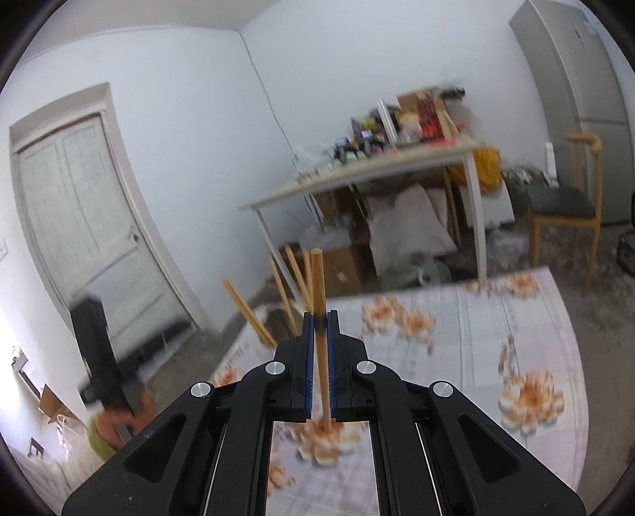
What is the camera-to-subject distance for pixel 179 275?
4.743 feet

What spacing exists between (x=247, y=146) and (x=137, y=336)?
1.799 metres

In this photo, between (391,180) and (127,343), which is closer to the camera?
(127,343)

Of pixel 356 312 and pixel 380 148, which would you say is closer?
pixel 356 312

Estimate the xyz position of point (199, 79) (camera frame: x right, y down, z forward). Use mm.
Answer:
(-1078, -1572, 1462)

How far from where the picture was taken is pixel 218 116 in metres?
1.675

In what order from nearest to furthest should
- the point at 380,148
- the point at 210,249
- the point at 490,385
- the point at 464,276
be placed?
the point at 490,385 < the point at 464,276 < the point at 380,148 < the point at 210,249

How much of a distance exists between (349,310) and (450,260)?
1.088 meters

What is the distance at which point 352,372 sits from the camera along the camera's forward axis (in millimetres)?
78

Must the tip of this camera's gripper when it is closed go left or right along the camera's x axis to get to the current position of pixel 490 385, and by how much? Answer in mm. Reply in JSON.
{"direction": "right", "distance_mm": 238}

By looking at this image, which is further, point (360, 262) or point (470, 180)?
point (360, 262)

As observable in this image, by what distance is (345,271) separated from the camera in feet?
4.678

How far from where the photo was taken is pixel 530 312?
0.318 metres

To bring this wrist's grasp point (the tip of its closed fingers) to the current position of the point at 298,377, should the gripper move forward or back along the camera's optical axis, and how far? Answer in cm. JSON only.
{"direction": "back", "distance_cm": 5.1}

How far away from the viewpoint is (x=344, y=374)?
7.9cm

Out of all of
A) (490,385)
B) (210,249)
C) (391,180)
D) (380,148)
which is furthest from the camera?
(391,180)

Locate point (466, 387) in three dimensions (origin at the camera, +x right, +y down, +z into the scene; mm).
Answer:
(207, 184, 275)

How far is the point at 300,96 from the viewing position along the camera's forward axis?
2.009 m

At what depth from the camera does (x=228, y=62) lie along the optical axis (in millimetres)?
1700

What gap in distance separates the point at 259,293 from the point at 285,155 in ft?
4.671

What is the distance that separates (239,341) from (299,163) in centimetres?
123.7

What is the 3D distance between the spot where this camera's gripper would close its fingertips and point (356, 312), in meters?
0.413

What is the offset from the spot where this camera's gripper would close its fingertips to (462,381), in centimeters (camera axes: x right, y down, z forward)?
(20.4, 14.2, 15.9)

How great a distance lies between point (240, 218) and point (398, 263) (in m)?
1.291

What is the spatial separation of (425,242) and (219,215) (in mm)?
1453

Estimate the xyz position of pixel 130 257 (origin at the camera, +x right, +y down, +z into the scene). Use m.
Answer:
(-1.358, -0.029, 1.314)

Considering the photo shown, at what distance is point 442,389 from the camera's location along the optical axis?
0.212ft
